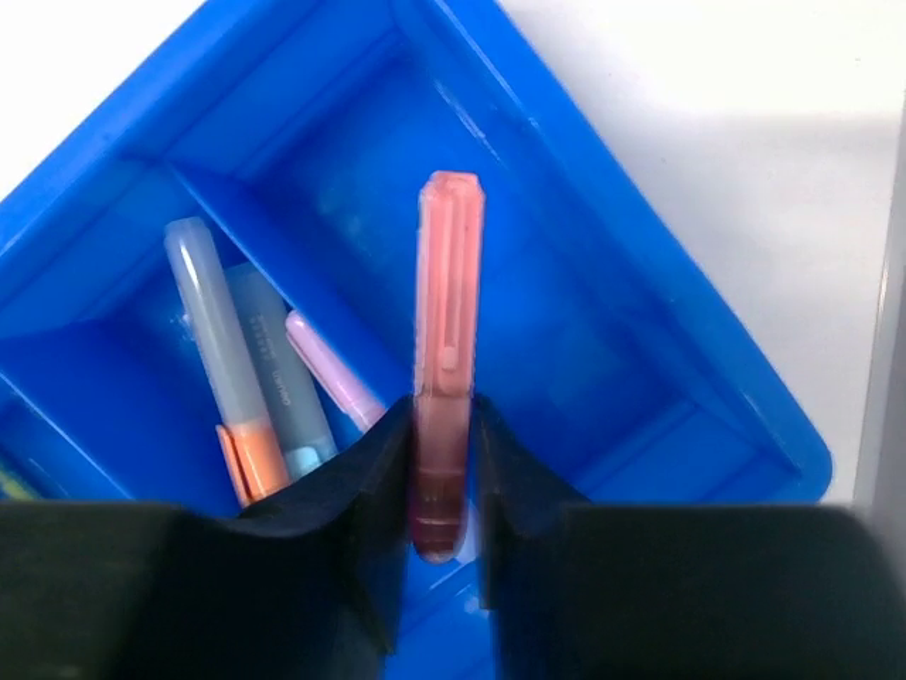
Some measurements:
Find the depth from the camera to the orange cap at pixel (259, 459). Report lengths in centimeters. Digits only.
20.2
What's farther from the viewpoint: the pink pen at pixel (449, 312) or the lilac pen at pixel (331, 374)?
lilac pen
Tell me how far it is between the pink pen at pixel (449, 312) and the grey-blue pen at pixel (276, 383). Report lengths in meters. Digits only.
0.117
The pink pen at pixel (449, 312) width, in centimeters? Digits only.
1.2
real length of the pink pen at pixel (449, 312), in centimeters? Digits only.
8.5
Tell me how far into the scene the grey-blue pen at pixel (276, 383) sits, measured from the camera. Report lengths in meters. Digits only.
0.208
